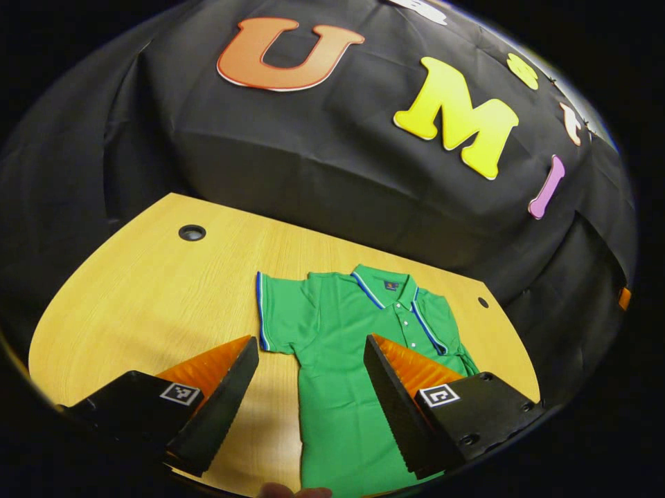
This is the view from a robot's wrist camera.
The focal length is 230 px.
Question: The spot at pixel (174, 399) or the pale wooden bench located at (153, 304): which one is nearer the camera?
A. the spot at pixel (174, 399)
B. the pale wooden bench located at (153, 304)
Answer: A.

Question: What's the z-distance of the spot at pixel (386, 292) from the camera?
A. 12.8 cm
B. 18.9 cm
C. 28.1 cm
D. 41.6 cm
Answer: D.

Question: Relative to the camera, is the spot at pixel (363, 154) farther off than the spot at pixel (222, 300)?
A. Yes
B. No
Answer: A.

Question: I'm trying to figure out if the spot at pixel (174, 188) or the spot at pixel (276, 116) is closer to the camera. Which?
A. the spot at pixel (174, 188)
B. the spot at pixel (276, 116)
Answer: B.

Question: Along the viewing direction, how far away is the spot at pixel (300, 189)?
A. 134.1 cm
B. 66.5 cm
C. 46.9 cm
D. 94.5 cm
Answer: C.

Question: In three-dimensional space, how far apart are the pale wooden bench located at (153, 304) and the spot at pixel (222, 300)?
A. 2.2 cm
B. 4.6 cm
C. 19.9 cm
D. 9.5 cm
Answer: D.

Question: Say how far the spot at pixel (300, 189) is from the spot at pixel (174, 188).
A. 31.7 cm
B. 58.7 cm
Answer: A.

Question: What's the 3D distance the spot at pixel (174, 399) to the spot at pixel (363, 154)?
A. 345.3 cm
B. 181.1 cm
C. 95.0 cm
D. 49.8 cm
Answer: D.

